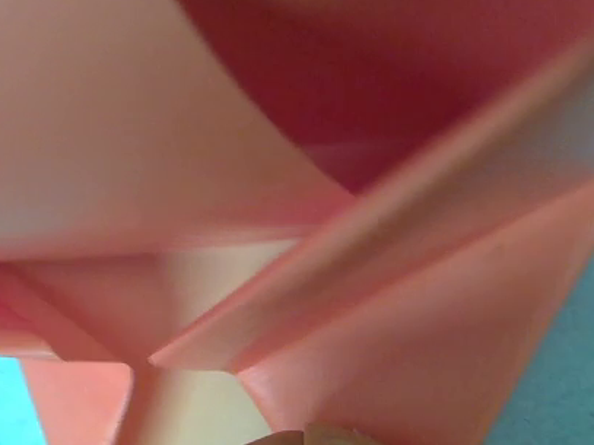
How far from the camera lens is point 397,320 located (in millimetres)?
89

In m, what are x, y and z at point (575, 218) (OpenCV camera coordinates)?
(0.039, -0.001, 0.079)

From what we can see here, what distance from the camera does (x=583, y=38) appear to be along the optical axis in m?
0.073

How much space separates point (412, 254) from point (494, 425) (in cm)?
2.7

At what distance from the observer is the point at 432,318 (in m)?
0.087

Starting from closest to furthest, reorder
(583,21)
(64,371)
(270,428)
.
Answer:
(583,21) < (270,428) < (64,371)

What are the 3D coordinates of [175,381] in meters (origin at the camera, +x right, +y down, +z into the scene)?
(-0.023, 0.031, 0.110)

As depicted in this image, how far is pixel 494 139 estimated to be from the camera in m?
0.075

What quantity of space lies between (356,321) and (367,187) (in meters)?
0.023

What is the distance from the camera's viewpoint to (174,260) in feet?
0.359

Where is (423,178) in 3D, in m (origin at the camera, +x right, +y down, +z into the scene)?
(0.017, -0.006, 0.078)

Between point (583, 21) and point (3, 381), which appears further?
point (3, 381)

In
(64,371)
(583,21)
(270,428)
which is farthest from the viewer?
(64,371)

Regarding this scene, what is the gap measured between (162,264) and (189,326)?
0.017 metres

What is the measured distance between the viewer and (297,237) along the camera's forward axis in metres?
0.097

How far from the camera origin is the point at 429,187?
0.078 metres

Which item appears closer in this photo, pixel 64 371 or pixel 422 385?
pixel 422 385

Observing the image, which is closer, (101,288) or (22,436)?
(101,288)

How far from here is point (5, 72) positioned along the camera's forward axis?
63 mm

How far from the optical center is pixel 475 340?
0.084m

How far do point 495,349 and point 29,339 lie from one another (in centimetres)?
8.0

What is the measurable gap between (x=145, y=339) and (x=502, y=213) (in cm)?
7.1
